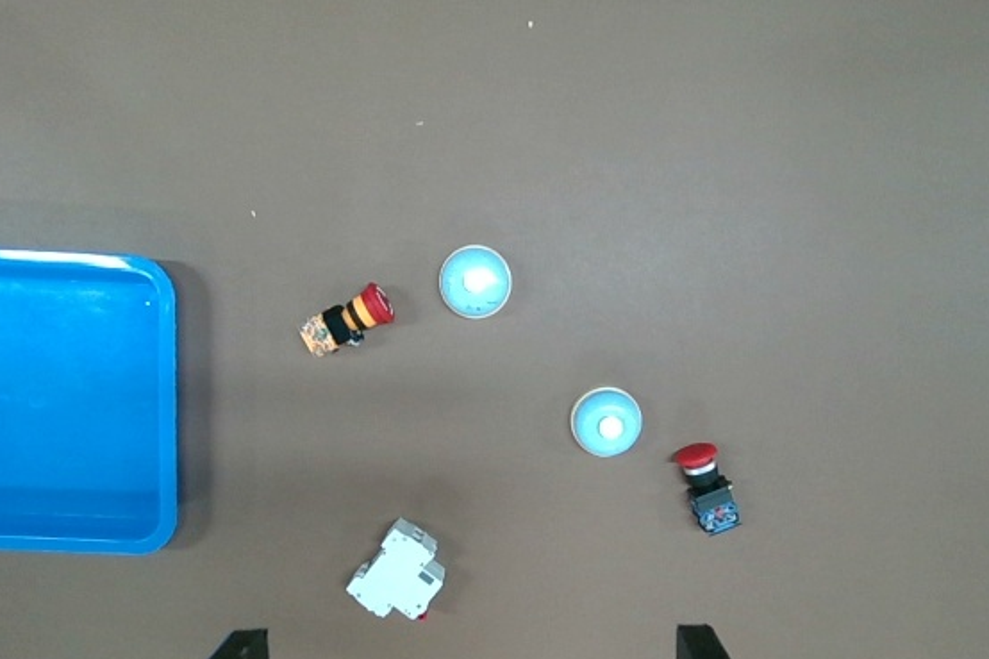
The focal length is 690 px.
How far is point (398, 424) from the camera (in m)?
0.635
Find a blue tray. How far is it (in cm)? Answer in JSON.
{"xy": [59, 342], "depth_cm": 62.0}
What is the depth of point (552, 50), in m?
0.597
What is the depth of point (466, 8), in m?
0.592
